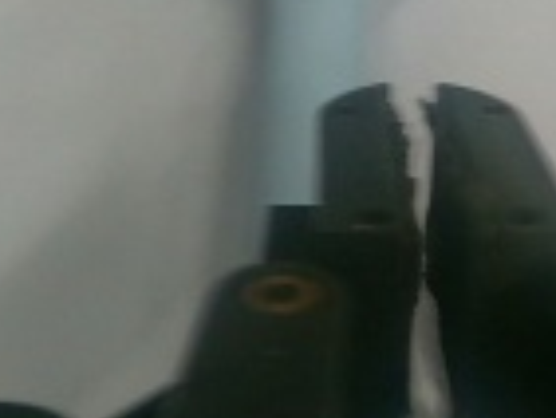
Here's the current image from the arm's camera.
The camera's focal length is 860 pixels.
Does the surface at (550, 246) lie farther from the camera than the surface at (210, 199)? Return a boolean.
false
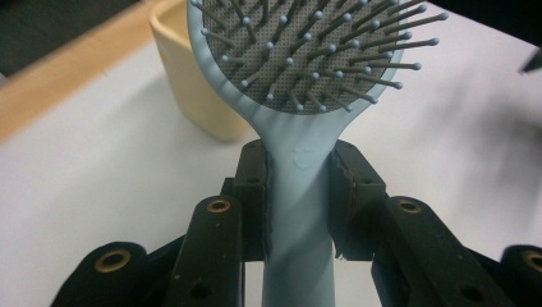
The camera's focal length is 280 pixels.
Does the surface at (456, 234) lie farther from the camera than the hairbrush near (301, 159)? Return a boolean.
true
